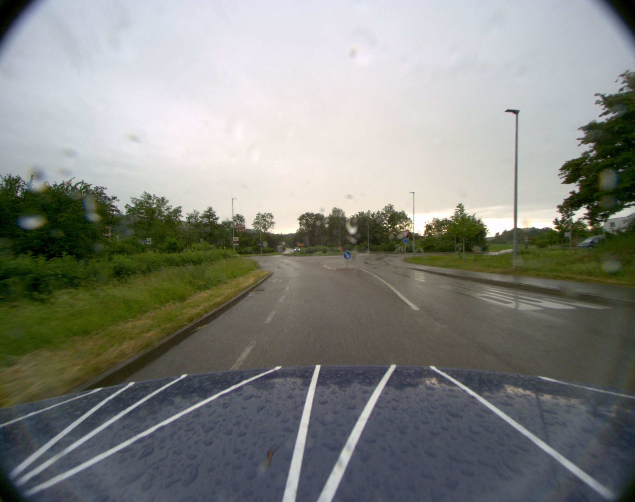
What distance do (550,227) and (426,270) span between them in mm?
49335

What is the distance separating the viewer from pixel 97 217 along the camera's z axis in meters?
17.5

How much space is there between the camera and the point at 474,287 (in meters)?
8.88

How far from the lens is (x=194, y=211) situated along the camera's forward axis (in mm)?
63512

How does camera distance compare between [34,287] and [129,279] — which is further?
[129,279]

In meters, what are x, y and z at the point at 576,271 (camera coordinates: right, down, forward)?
(10.37, 0.72, 8.96)

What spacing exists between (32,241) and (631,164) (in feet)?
114

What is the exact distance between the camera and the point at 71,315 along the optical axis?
379cm

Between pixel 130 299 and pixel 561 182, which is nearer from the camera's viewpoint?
pixel 130 299

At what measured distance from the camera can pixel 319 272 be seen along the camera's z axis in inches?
609

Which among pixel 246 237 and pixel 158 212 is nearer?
pixel 158 212

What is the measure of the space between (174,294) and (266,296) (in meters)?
3.03

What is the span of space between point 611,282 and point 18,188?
113ft

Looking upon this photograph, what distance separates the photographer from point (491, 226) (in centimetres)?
4633

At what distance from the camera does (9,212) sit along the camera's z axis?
1445cm

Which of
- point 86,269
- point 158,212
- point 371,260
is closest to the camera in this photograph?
point 86,269

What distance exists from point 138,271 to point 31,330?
16.0ft

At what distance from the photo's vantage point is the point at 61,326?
12.5 feet

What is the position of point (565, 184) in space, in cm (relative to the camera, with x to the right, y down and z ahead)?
(1527, -428, 1382)

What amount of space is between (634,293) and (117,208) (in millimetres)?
81611

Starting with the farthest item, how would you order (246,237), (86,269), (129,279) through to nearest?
(246,237) > (129,279) > (86,269)

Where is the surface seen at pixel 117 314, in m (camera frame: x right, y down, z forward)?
(-4.34, 1.30, 4.80)

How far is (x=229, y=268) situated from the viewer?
1136 cm
